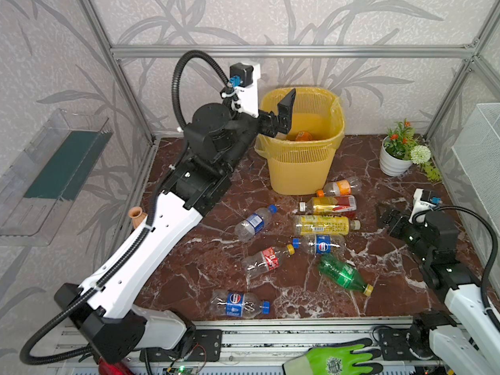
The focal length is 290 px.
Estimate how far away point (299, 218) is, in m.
0.920
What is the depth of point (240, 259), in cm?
90.1
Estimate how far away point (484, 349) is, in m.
0.488
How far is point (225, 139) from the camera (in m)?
0.445
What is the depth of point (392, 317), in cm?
81.1
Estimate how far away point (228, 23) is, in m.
0.914
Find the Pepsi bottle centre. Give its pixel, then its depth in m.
(316, 244), 0.873 m
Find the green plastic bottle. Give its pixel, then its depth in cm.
(345, 274), 81.1 cm
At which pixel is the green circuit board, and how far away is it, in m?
(185, 372), 0.716 m
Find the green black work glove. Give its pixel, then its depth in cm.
(339, 369), 70.4 cm
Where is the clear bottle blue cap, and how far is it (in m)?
(253, 224), 0.916 m
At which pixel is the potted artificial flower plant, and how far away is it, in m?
(402, 147), 1.000 m
